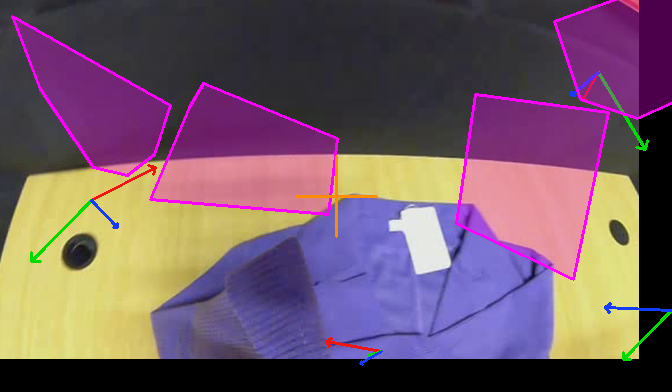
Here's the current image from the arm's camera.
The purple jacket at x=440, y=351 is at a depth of 0.356 m.
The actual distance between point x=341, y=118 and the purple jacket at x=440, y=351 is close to 0.329 m.
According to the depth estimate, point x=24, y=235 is 0.424 m from the camera.
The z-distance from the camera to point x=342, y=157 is 0.534 m.
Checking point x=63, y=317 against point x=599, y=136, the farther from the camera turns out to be point x=599, y=136.
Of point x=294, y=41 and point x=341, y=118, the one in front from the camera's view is point x=294, y=41.
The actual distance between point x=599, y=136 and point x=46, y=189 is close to 0.850 m.
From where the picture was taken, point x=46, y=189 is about 0.473 m away.
